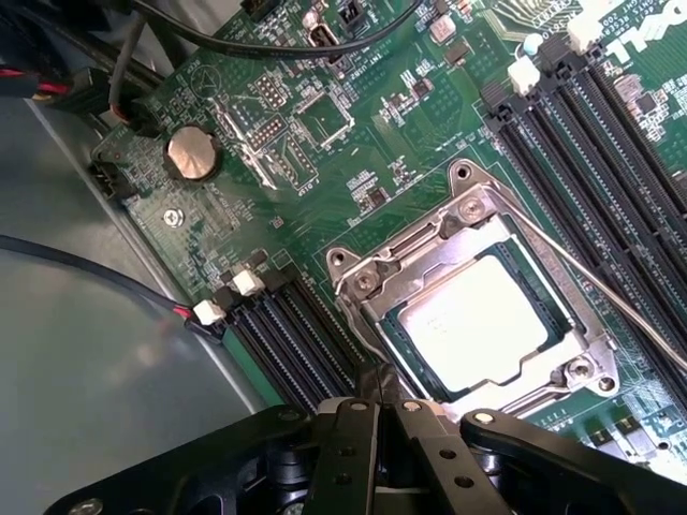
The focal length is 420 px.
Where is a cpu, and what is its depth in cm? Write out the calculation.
Position in the image: (481, 319)
Edge pixels: (426, 362), (526, 297)
Size in the image = √((526 - 426)² + (362 - 297)²) = 119 px
Real size ≈ 4.3 cm
Distance = focal length × real size / size in the image = 420 × 4.3 / 119 = 15.2 cm
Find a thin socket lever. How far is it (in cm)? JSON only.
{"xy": [602, 287], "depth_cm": 12.6}
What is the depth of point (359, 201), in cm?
15.9
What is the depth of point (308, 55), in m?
0.133
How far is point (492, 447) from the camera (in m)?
0.095
